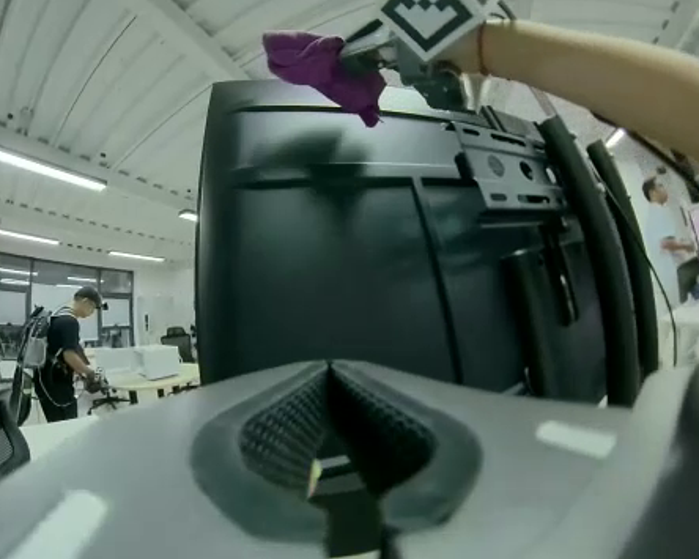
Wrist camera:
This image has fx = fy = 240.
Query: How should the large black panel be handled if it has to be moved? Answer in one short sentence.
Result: Hold it firmly on both sides and keep it upright so it doesn't tip over.
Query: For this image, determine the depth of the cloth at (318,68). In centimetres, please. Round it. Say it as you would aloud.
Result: twenty-one centimetres
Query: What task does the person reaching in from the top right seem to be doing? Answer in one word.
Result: Cleaning
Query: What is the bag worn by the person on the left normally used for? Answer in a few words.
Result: Carrying things on the back
